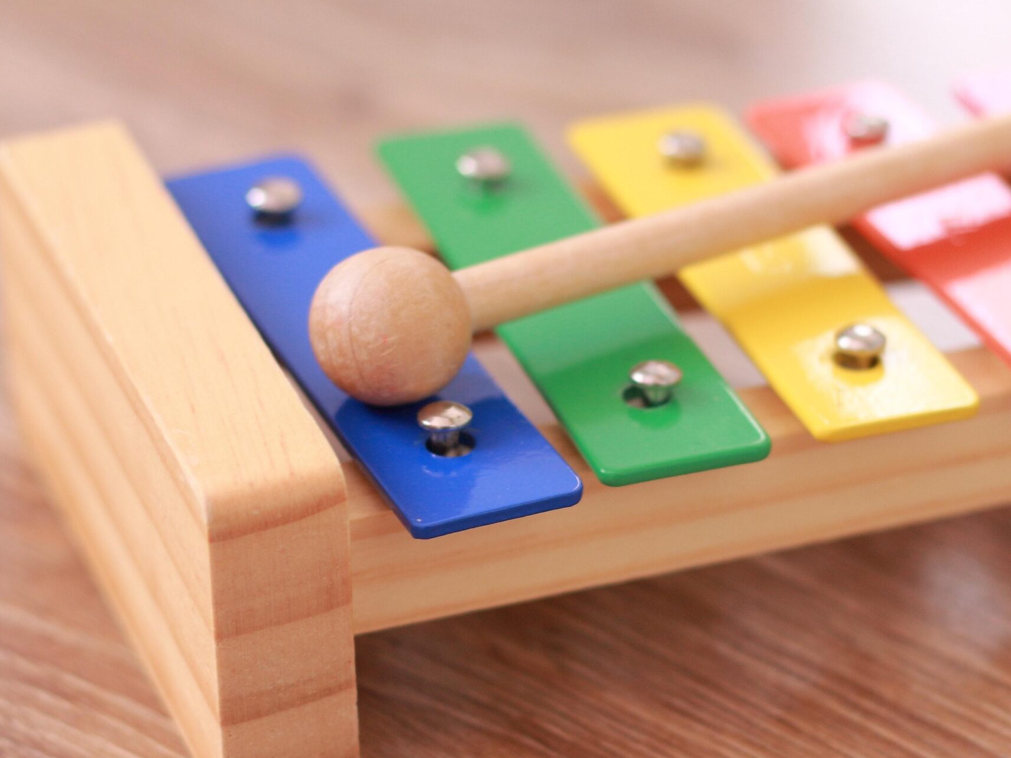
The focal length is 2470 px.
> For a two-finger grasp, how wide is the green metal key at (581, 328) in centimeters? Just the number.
2.5
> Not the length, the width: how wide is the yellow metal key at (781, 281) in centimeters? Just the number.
2.4
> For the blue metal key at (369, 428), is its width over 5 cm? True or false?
false
